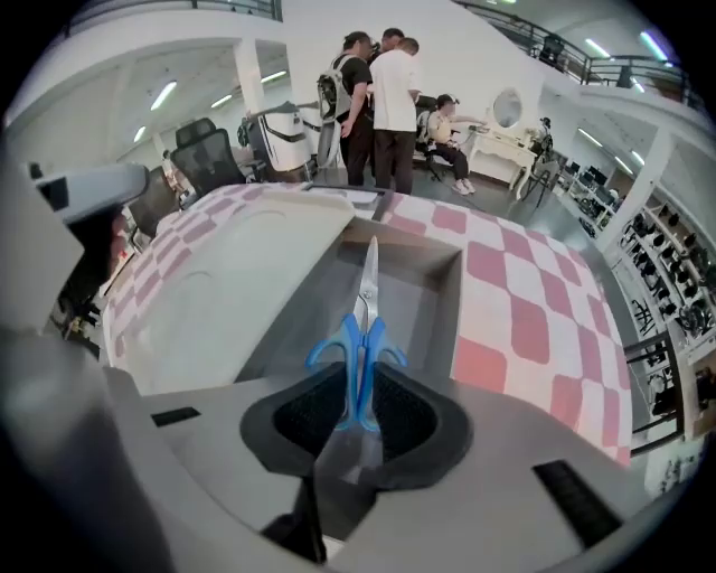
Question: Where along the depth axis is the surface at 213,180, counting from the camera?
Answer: Estimated at 107.5 centimetres.

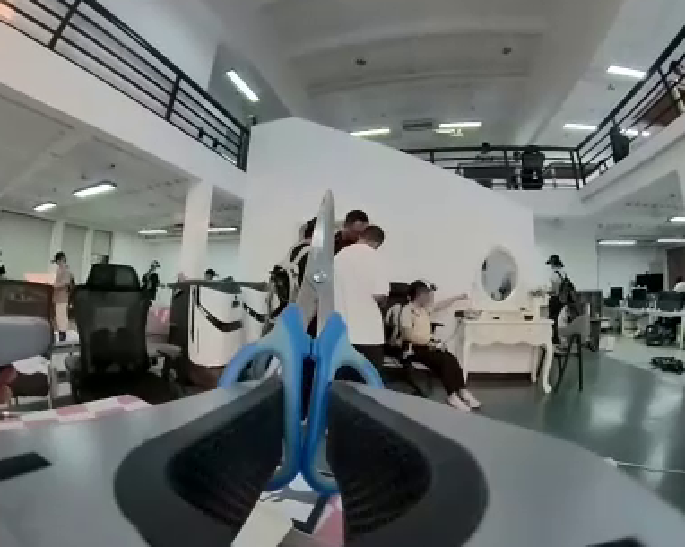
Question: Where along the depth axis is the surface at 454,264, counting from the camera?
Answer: Estimated at 309.0 centimetres.

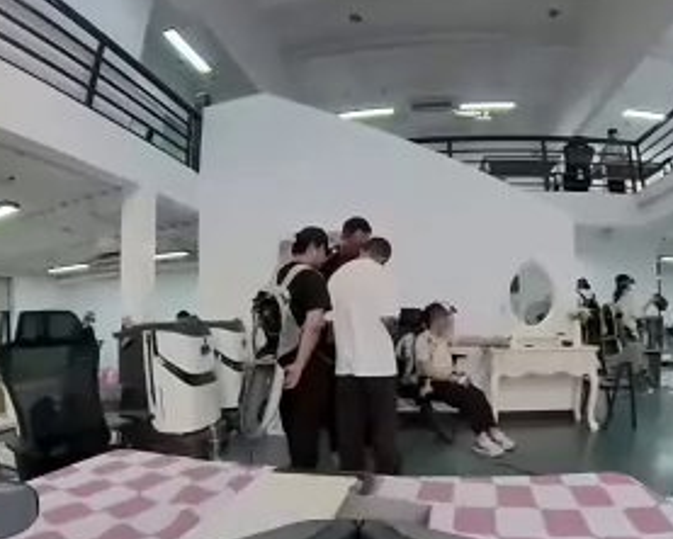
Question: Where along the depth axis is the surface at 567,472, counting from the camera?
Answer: Estimated at 186.6 centimetres.

